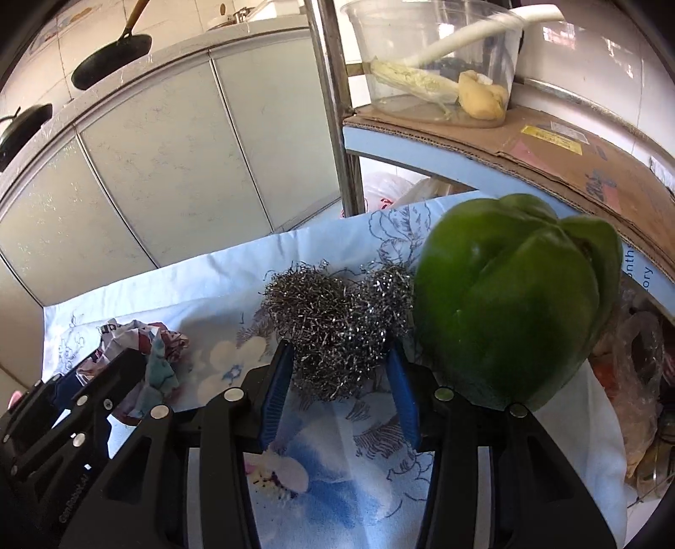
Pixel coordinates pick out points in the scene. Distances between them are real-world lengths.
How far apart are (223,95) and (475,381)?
0.790 meters

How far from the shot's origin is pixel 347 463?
0.096 meters

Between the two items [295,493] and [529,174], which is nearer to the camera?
[295,493]

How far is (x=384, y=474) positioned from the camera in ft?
0.295

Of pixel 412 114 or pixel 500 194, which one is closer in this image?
pixel 500 194

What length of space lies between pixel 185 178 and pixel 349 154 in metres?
0.507

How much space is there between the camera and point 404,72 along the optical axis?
26.3cm

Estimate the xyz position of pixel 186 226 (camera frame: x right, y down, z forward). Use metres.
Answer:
(-0.448, -0.152, 0.664)

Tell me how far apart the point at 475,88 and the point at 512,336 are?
334 mm

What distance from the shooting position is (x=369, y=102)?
1.031 feet

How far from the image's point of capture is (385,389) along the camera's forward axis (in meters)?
0.117

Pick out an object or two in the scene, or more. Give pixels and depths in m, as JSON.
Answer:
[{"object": "steel wool scourer", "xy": [338, 313], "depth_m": 0.109}, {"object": "green bell pepper", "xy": [515, 317], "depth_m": 0.060}]

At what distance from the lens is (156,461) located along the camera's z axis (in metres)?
0.043

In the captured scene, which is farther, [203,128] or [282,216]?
[282,216]

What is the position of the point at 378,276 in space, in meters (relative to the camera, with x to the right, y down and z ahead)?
(0.017, -0.001, 0.111)

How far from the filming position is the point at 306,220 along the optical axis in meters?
1.007

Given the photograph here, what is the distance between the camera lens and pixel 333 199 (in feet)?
3.432

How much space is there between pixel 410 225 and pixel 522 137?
0.713 ft
